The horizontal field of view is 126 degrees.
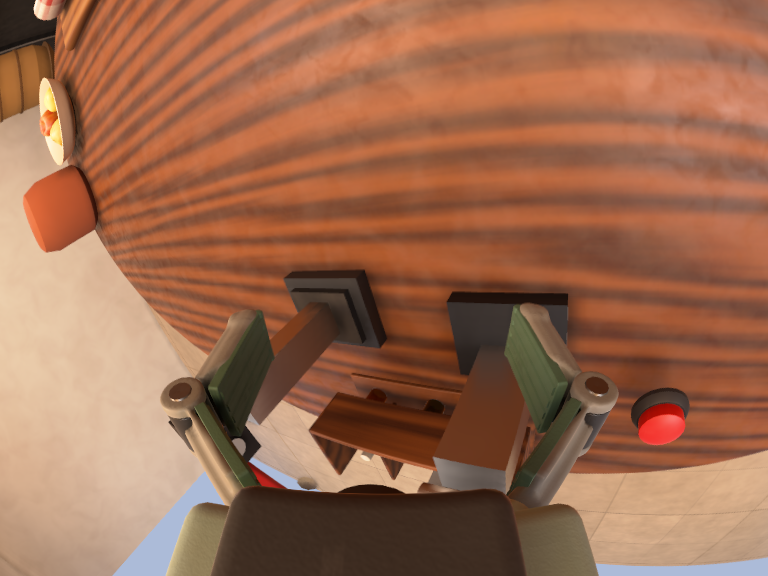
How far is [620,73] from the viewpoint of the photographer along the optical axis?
19.6cm

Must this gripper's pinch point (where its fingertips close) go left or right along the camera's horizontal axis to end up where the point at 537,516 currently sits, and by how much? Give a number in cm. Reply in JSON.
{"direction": "right", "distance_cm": 2.4}

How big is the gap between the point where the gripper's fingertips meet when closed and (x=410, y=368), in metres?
0.377

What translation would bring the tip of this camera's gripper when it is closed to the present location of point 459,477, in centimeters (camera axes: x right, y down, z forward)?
(6.6, 15.1, 14.0)

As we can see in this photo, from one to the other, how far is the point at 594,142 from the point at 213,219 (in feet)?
1.798

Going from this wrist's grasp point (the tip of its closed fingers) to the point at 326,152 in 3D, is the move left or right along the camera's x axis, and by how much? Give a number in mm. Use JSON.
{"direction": "left", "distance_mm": 66}

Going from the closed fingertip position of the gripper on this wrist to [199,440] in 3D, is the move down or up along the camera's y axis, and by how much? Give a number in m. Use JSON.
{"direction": "down", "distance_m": 0.025}

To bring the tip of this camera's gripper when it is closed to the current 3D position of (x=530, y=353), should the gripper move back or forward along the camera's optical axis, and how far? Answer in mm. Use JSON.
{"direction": "back", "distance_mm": 26}

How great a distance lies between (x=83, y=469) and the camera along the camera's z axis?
95.94 inches

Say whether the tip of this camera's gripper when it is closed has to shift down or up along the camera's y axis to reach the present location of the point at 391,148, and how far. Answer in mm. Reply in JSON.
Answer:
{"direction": "up", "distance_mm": 157}

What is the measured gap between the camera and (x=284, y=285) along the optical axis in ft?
1.741

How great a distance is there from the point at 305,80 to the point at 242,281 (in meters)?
0.373

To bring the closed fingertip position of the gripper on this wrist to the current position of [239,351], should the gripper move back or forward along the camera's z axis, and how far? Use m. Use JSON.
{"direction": "back", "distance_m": 0.026}

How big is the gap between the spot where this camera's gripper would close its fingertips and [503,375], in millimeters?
241

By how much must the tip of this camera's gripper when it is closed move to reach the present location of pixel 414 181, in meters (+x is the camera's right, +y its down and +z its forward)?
(0.029, -0.125, 0.205)

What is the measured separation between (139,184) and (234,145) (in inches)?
14.62

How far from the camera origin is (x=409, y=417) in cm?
45.3

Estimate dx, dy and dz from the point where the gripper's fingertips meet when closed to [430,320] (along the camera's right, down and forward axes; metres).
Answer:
(0.056, 0.023, 0.295)

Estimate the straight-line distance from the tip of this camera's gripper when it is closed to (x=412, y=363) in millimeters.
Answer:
367

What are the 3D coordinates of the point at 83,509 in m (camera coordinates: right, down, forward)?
(-3.369, 2.483, 2.302)
